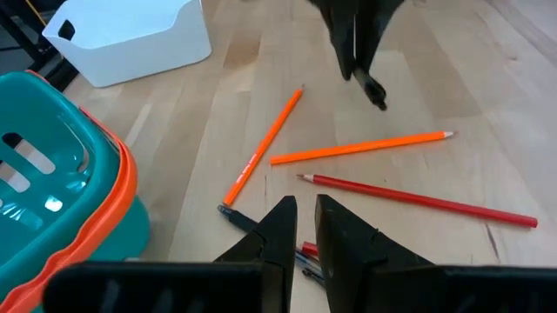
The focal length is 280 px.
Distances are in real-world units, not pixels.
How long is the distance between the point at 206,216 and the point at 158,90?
0.219 meters

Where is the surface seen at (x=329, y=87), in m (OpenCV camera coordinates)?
(0.056, -0.084, 0.327)

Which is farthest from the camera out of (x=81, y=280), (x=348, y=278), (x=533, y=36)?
(x=533, y=36)

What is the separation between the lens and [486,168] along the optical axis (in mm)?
229

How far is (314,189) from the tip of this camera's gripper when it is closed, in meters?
0.132

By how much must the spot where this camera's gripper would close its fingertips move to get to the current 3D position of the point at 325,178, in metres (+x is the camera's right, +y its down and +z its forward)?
(0.028, -0.003, 0.132)

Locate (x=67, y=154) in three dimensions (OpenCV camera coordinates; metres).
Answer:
(-0.225, -0.006, 0.295)

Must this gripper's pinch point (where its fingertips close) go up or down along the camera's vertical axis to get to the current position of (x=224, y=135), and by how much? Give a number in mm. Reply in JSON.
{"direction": "up", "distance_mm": 45}

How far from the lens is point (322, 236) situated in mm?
92

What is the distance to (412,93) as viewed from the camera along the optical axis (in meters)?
0.300

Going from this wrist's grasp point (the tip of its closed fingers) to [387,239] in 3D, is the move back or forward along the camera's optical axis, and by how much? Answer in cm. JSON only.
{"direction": "back", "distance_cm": 3.9}

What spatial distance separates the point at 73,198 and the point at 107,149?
0.483ft

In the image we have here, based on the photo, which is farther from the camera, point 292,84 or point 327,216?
point 292,84

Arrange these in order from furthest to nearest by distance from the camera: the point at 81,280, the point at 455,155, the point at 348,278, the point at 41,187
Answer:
the point at 41,187 > the point at 455,155 > the point at 348,278 > the point at 81,280

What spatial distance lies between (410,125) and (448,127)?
0.111ft

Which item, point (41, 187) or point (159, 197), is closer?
point (159, 197)

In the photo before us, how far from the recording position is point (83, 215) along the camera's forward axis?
0.149 meters

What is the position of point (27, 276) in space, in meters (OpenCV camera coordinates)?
(-0.121, 0.056, 0.134)

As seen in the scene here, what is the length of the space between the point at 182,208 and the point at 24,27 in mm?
3169

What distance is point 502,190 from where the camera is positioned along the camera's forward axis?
0.214 m

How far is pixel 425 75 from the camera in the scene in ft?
1.039

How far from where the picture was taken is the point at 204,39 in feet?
1.288

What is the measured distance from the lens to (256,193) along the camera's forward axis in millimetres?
246

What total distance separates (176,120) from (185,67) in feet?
0.380

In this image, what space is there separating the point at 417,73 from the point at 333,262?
0.306m

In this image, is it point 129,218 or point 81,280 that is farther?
point 129,218

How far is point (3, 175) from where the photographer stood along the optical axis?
305 millimetres
